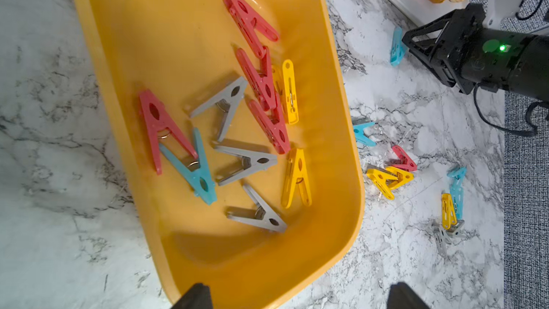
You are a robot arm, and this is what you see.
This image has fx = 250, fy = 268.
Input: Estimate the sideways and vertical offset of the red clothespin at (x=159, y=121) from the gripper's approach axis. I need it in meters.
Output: 0.093 meters to the left, 0.030 meters up
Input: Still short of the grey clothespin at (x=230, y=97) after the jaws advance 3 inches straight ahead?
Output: yes
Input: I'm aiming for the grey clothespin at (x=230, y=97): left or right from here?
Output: left
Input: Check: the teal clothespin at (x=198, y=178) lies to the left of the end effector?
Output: yes
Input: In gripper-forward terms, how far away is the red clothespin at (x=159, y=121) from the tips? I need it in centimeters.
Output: roughly 9.9 centimeters
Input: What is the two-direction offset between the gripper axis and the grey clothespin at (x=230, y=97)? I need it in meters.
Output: 0.052 meters to the left, 0.035 meters up
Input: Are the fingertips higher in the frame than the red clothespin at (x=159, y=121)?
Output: no
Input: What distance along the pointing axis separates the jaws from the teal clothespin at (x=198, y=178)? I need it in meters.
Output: roughly 0.094 meters
